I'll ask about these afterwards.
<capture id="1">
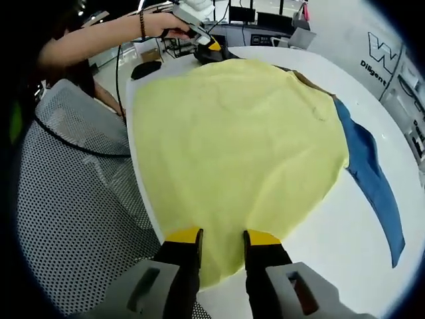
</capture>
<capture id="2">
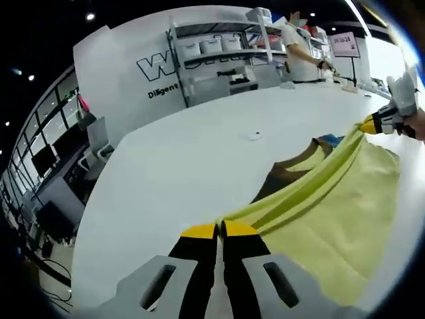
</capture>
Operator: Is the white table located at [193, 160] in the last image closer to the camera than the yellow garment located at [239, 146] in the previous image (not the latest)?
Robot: No.
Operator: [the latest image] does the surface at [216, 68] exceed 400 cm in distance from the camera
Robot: No.
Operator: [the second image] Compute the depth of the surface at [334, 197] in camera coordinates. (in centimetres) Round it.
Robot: 12 cm.
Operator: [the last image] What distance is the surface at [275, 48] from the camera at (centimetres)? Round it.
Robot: 192 cm.
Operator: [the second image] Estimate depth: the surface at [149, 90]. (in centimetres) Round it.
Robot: 197 cm.
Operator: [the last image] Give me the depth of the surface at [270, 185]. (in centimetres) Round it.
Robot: 18 cm.
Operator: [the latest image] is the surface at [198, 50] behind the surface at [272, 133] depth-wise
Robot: Yes.
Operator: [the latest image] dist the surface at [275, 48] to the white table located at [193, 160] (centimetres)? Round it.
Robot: 297 cm.
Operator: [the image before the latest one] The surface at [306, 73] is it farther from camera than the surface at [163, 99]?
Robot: Yes.
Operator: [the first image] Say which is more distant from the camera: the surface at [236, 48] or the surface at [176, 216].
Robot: The surface at [236, 48].
